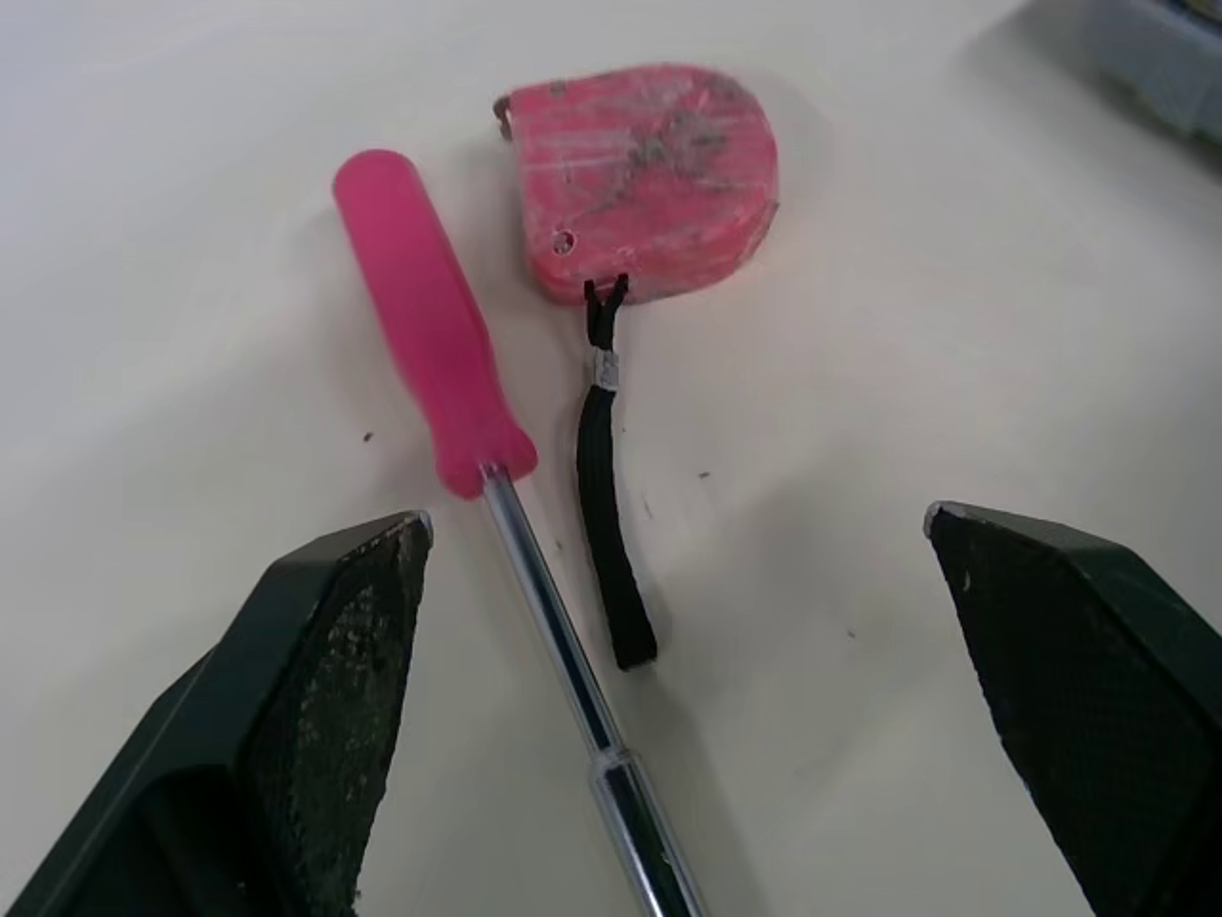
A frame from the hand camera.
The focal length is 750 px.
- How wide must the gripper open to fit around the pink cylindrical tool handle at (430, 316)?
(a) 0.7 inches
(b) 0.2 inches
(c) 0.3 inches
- a
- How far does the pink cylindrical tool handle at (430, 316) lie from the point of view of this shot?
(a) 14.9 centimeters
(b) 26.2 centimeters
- a
